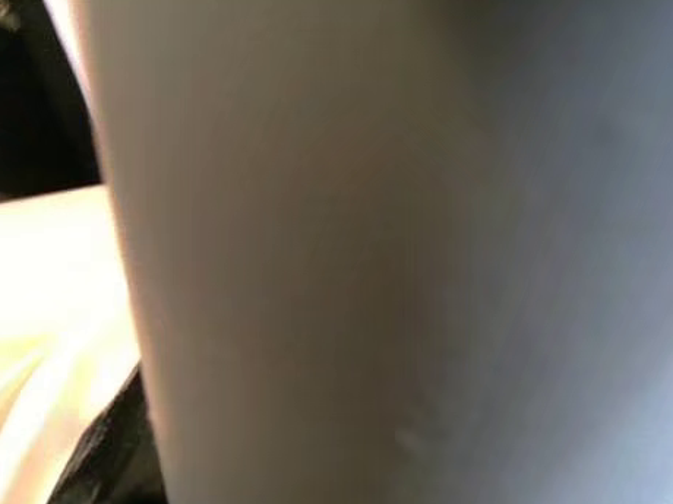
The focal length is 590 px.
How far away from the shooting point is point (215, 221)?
5.2 cm

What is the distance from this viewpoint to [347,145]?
47 millimetres

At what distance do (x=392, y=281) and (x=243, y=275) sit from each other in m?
0.01

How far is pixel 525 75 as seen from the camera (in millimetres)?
45

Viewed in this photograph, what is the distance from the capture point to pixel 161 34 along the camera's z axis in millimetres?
46

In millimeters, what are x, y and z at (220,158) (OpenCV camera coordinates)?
(-10, -8, 50)

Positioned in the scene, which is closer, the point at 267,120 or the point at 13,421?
the point at 267,120

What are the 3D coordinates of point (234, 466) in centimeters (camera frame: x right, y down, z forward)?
(-1.1, 2.3, 6.1)

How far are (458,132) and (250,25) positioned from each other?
0.02 meters

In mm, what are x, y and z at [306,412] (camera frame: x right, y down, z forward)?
(-3, 15, 57)

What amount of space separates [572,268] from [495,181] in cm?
1.1

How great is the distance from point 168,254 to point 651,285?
0.143 feet

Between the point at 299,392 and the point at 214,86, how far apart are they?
0.095ft

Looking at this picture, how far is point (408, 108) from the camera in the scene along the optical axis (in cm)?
4.6

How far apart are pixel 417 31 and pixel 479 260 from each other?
19 millimetres

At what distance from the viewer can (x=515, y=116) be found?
0.05 m

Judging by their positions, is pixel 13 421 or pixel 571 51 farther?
pixel 13 421

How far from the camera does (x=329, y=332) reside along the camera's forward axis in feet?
0.17

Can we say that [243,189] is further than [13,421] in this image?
No

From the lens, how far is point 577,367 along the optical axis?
55 mm

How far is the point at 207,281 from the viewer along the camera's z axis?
55 mm
